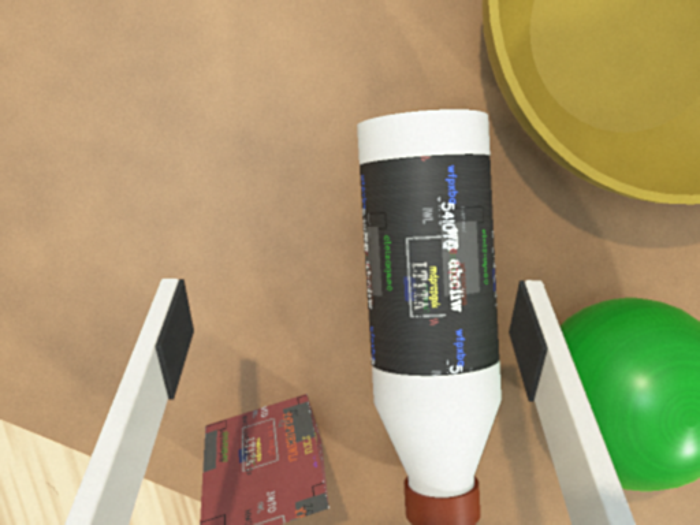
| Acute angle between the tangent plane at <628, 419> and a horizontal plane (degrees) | 34 degrees |
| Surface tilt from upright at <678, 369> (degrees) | 65 degrees |
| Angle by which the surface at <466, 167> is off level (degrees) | 25 degrees |
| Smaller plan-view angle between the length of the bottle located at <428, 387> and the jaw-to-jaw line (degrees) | 86 degrees |
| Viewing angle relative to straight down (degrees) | 6 degrees |
